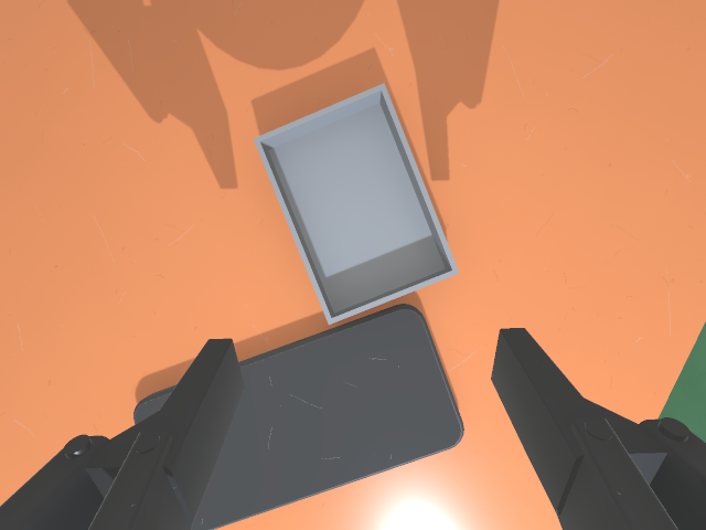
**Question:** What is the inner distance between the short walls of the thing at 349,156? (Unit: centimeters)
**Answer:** 8.4

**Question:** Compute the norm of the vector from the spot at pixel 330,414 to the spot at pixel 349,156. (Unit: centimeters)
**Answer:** 12.2

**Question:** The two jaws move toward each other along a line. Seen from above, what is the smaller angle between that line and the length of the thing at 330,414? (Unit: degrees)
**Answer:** 18

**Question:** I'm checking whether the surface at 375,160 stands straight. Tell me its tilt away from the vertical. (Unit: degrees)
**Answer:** 90

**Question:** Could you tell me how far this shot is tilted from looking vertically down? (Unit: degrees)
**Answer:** 3

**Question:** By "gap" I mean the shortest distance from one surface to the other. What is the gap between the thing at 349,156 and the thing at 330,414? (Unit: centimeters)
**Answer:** 0.4

